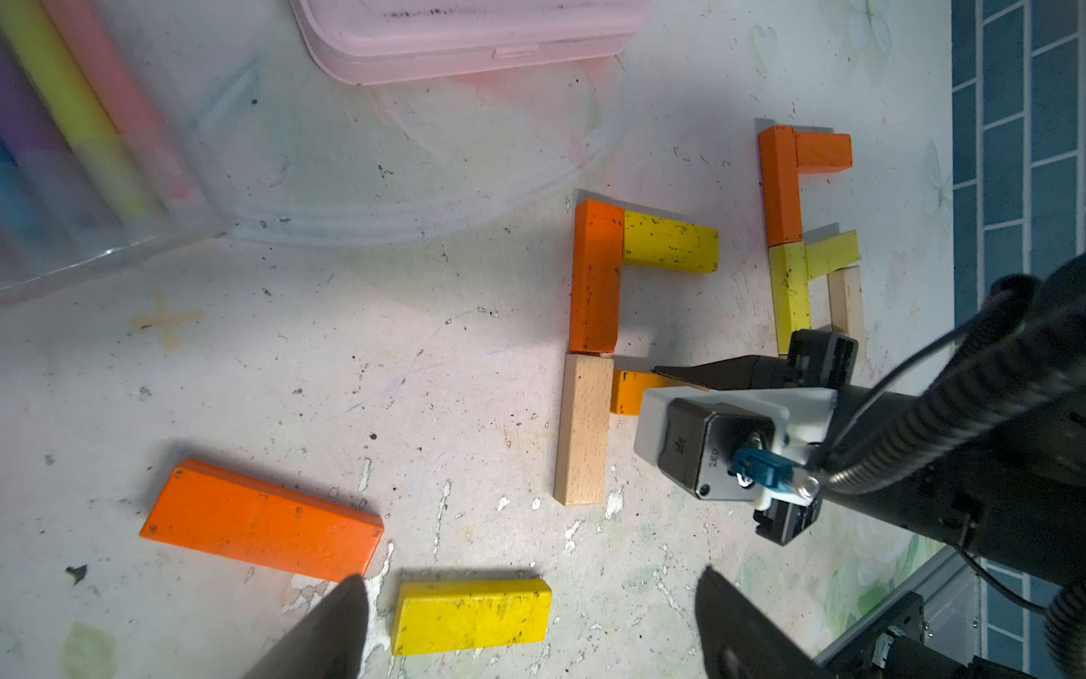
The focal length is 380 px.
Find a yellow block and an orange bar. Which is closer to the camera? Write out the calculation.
Yellow block: at (450, 616), depth ≈ 20.7 cm
Orange bar: at (220, 512), depth ≈ 16.1 cm
Compare the depths: 16.1 < 20.7
Closer: orange bar
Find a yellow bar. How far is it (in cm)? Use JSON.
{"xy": [835, 253], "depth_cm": 35.5}
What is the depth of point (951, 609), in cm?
51.4
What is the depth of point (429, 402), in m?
0.208
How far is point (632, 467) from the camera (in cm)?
27.3
